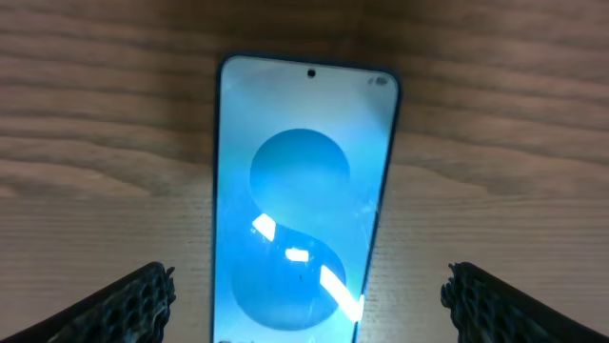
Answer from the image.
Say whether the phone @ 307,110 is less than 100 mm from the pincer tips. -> Yes
